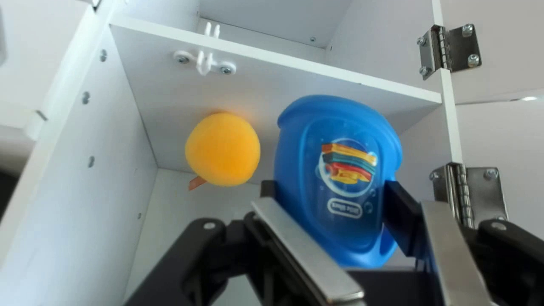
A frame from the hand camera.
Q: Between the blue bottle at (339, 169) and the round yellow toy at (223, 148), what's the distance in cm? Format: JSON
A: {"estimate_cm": 13.3}
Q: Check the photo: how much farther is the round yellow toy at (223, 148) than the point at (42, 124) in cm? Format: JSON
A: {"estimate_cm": 9.3}
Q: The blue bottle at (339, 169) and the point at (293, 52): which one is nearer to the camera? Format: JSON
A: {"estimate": "blue bottle at (339, 169)"}
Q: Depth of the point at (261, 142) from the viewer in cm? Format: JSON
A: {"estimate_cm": 32.8}
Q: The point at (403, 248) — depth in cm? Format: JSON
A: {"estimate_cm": 14.3}
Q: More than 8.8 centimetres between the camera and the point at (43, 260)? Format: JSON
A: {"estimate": true}
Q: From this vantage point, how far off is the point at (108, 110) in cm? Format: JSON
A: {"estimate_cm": 22.1}
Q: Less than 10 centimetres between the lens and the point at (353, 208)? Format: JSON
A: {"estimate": false}
